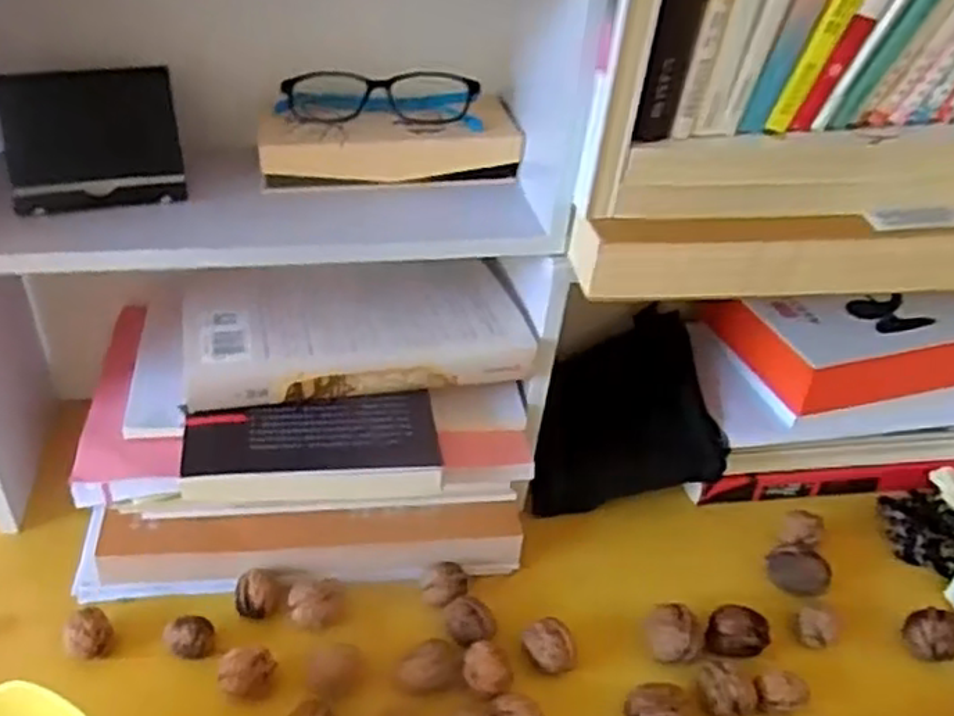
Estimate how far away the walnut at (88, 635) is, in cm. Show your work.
Edge pixels: (88, 605), (88, 659)
True span ≈ 3.3 cm
Span in pixels = 659 - 605 = 54 px
Focal length ≈ 840 px
Distance from the camera = focal length × true span / span in pixels = 840 × 3.3 / 54 = 51.3 cm
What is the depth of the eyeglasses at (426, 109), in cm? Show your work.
Edge pixels: (279, 93), (481, 93)
True span ≈ 13.2 cm
Span in pixels = 481 - 279 = 202 px
Distance from the camera = focal length × true span / span in pixels = 840 × 13.2 / 202 = 54.9 cm
